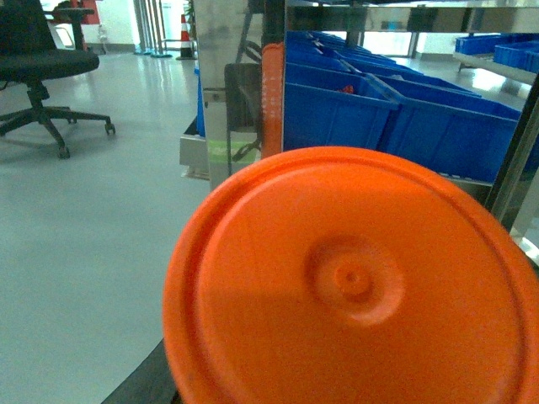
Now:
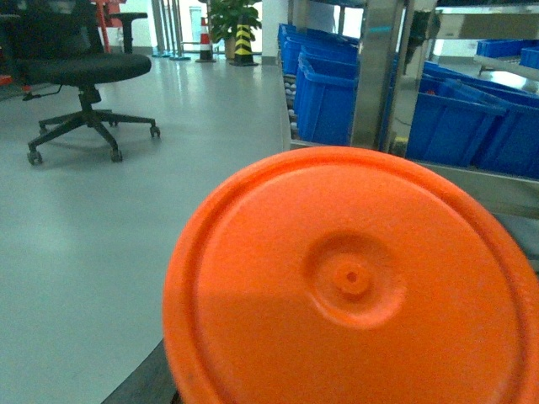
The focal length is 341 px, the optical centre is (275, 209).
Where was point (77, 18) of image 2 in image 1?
[24, 14]
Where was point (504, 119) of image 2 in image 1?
[400, 114]
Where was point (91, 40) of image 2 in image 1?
[41, 37]
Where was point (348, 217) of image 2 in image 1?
moved
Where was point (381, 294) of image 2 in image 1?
moved
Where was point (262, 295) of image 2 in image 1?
moved
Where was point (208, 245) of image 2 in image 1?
moved
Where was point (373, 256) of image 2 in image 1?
moved
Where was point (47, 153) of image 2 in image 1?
out of view
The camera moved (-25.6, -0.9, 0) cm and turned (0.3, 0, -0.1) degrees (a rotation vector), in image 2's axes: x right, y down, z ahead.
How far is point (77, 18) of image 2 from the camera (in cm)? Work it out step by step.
Match in image 1: (24, 14)
Lens distortion: small
Without the rotation = (24, 14) rotated by (-0.3, 0, 0.1) degrees = (25, 16)
Disparity in x = 25 - 77 = -52 px
Pixels from centre = 25 - 275 = -250 px
Depth = (focal length · move right - pixels from centre · move ahead) / disparity = (341 · (-25.6) - (-250) · 0) / (-52) = (-8729.6 - 0) / (-52) = -8729.6 / (-52) = 167.9 cm
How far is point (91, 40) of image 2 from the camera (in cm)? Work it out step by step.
Match in image 1: (41, 37)
Lens distortion: small
Without the rotation = (41, 37) rotated by (-0.3, 0, 0.1) degrees = (42, 39)
Disparity in x = 42 - 91 = -49 px
Pixels from centre = 42 - 275 = -233 px
Depth = (focal length · move right - pixels from centre · move ahead) / disparity = (341 · (-25.6) - (-233) · 0) / (-49) = (-8729.6 - 0) / (-49) = -8729.6 / (-49) = 178.2 cm
